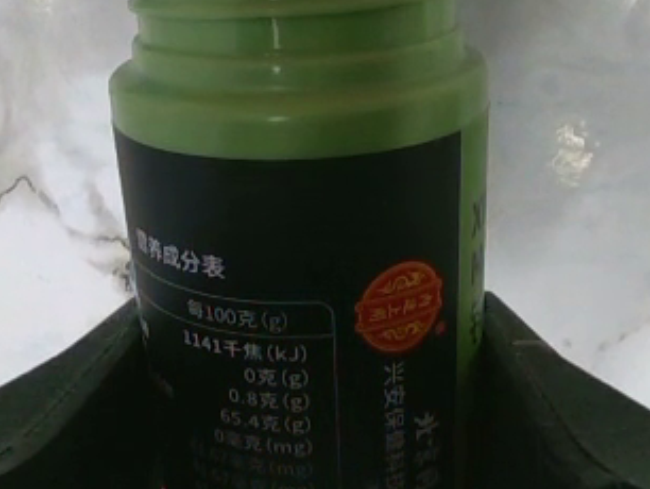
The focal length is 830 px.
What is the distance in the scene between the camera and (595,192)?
0.175 m

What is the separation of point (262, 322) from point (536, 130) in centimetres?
9.3

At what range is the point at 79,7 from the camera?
0.171 meters

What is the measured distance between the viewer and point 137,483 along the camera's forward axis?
4.35 inches

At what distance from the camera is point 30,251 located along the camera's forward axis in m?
0.215

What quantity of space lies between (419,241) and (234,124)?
0.026 m

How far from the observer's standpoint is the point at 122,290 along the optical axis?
0.217m

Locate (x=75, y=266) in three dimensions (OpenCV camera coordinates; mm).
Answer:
(-63, 5, 215)

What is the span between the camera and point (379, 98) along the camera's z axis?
0.091m

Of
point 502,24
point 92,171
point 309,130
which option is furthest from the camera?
point 92,171

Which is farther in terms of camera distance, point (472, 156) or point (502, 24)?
point (502, 24)

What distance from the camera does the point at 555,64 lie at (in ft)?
0.524

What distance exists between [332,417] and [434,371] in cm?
1.4

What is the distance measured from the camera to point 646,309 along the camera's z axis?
192mm

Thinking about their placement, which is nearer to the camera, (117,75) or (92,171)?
(117,75)

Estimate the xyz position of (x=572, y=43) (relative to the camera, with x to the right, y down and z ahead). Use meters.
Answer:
(0.048, -0.039, 0.156)

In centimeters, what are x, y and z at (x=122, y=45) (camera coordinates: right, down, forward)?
(-4.2, -4.2, 17.4)

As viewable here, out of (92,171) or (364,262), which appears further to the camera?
(92,171)

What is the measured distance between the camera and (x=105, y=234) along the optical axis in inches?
8.15

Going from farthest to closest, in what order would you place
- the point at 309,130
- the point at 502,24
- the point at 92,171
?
the point at 92,171 > the point at 502,24 > the point at 309,130
